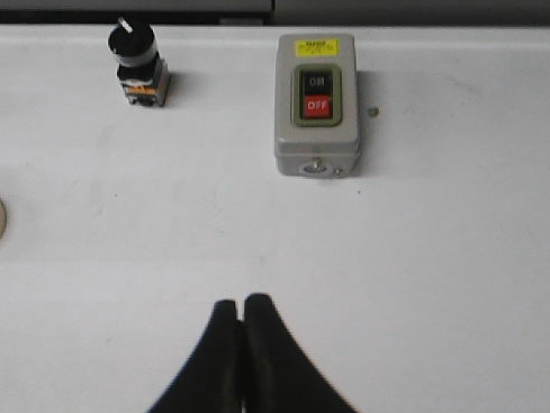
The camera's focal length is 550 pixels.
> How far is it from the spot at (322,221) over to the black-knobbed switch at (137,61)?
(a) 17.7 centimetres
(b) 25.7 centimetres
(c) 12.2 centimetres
a
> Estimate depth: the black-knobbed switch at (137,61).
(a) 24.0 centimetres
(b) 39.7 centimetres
b
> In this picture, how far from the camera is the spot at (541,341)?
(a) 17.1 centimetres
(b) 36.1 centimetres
b
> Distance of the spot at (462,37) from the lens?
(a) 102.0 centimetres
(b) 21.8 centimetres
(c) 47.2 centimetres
c
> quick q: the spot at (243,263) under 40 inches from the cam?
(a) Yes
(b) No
a
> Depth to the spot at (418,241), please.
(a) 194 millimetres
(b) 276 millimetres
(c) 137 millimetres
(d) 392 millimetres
d
